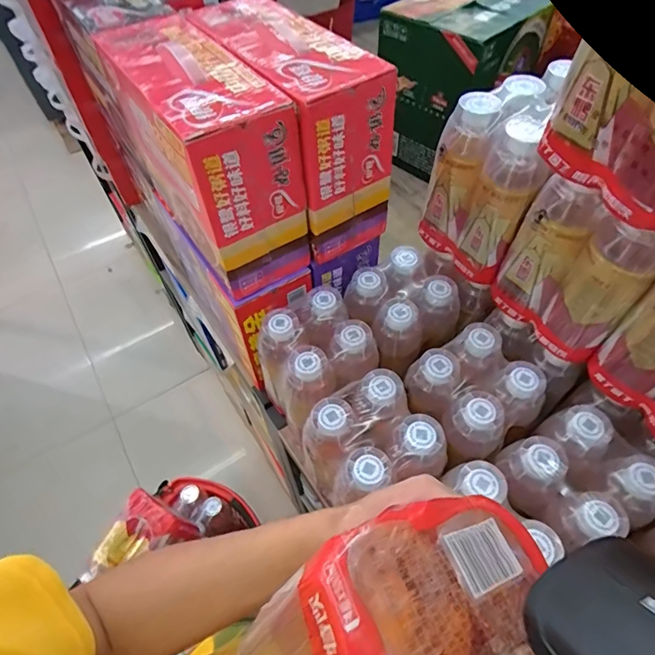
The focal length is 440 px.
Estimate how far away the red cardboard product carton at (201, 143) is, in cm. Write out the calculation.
Opposite edges: (155, 18), (272, 251)
Real span ≈ 30.1 cm
Apparent span = √((272 - 155)² + (251 - 18)²) = 261 px
Depth = focal length · real span / apparent span = 440 · 30.1 / 261 = 50.7 cm
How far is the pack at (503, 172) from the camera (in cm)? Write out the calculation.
Opposite edges: (527, 75), (479, 287)
Real span ≈ 25.4 cm
Apparent span = √((527 - 479)² + (287 - 75)²) = 217 px
Depth = focal length · real span / apparent span = 440 · 25.4 / 217 = 51.5 cm
